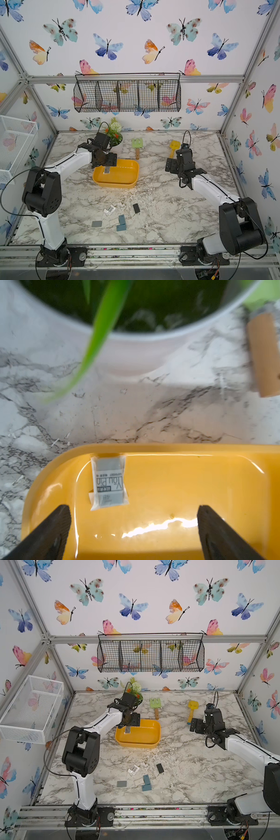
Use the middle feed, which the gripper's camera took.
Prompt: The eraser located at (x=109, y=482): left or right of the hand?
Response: left

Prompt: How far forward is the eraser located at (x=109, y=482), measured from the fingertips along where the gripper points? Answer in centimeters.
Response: 5.5

